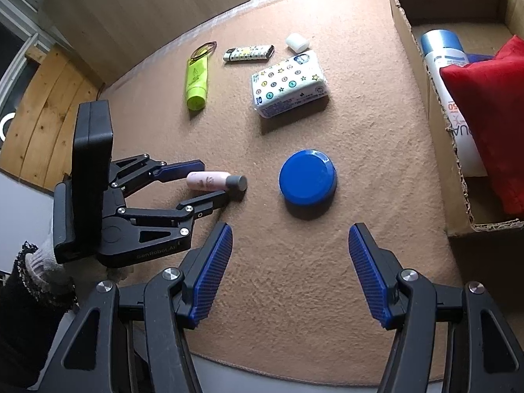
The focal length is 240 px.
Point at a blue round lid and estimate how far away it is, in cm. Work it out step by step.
Position in the image: (307, 177)
Edges: (279, 177), (336, 177)
Span in the image = 336 - 279 = 57 px
Actual span ≈ 5.0 cm
Distance = focal length · actual span / span in the image = 240 · 5.0 / 57 = 21.1 cm
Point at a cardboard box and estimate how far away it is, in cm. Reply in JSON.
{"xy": [460, 222], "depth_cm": 11.6}
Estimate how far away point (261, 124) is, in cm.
25.9
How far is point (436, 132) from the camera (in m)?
0.156
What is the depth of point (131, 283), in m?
0.261
